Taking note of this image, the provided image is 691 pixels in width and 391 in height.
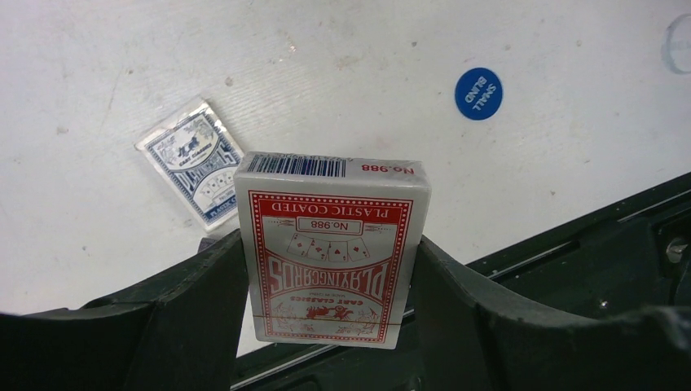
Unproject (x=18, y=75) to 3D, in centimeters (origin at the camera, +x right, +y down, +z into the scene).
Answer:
(-24.9, -9.6, 26.7)

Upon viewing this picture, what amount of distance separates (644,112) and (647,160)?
0.052m

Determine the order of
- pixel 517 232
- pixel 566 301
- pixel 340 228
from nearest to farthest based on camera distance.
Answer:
pixel 340 228 < pixel 517 232 < pixel 566 301

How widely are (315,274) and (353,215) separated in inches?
1.26

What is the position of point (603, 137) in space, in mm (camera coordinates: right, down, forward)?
(275, -66, 369)

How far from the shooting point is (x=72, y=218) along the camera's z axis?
0.290 metres

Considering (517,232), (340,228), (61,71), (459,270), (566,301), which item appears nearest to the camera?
(459,270)

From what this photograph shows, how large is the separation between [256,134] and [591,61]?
340 millimetres

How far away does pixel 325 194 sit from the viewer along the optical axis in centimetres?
11.6

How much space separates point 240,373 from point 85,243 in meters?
0.184

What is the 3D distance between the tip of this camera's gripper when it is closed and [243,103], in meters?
0.197

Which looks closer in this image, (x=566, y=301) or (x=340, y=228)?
(x=340, y=228)

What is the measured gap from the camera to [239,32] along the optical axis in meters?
0.290

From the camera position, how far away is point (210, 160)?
285 mm

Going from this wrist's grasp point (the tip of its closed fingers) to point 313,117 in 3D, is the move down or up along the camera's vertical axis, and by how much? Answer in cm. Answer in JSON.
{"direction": "up", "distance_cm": 9.0}

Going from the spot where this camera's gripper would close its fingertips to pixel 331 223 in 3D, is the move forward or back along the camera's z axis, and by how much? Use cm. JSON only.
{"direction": "back", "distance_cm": 2.7}

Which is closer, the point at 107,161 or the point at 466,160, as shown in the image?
the point at 107,161

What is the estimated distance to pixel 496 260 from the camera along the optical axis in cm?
37.2

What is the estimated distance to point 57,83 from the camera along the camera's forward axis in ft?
0.894

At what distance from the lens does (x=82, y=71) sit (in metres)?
0.275

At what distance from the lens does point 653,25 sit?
1.174 ft

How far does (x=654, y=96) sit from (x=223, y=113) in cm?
44.2

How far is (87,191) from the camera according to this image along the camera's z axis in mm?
289

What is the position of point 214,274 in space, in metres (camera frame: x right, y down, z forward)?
(-0.037, 0.021, 0.101)

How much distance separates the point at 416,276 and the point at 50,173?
0.310m

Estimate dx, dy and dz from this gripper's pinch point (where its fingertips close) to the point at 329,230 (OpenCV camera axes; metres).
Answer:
(0.000, -0.006, -0.025)
